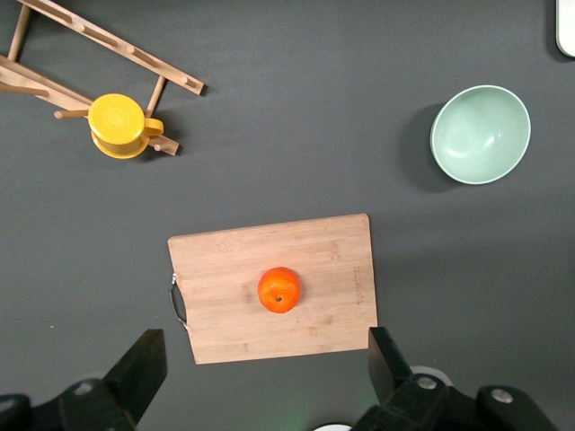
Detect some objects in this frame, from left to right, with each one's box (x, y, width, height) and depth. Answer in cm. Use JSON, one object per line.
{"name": "wooden mug rack", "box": [0, 0, 204, 155], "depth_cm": 50.4}
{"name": "yellow mug", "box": [88, 93, 76, 66], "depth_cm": 44.6}
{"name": "wooden cutting board", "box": [168, 214, 209, 150], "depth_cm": 58.6}
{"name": "orange fruit", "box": [258, 267, 43, 46], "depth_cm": 52.9}
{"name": "light green bowl", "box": [430, 85, 101, 99], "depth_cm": 52.0}

